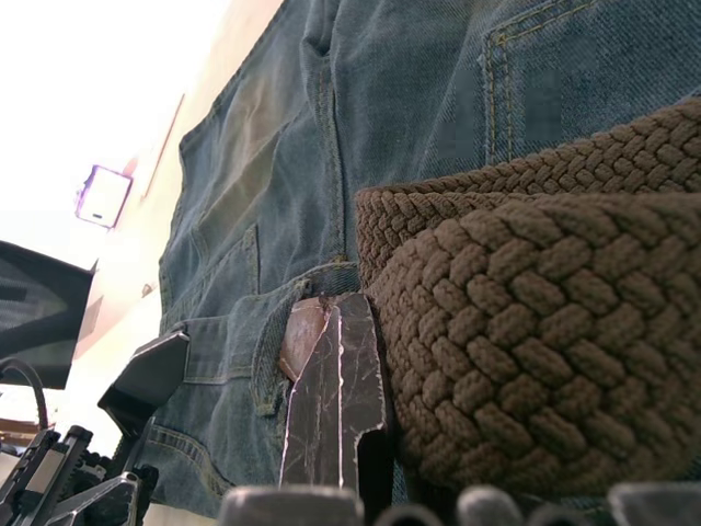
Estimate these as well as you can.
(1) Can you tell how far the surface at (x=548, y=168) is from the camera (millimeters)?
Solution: 106 millimeters
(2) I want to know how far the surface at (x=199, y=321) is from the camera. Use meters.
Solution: 0.296 meters
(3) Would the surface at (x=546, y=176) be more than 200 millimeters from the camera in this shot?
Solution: No
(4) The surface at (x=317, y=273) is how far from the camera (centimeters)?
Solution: 20.1 centimeters
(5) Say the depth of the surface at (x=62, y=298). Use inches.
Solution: 36.9 inches
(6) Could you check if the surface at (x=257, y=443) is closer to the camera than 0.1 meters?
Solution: No
